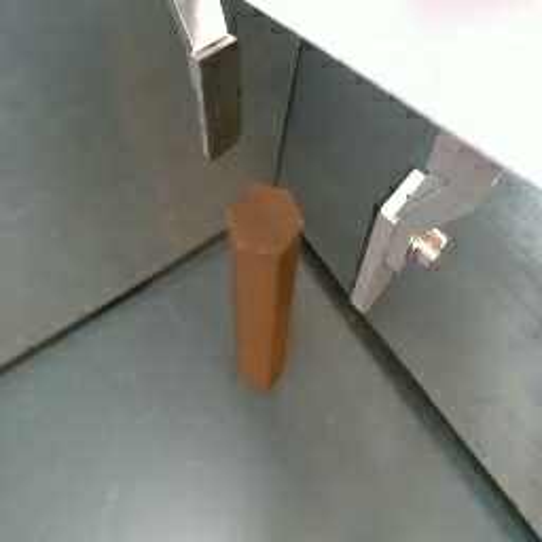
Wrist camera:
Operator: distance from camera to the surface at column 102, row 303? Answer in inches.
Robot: Roughly 8.9 inches.
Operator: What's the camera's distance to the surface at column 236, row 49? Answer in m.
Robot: I'd estimate 0.122 meters.
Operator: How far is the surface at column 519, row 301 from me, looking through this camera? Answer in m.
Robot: Roughly 0.182 meters.
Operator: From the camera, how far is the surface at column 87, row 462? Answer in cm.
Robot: Roughly 18.7 centimeters.
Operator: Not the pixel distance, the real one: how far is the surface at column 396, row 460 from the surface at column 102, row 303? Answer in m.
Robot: 0.204 meters
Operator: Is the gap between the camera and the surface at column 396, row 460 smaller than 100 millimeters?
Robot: No.
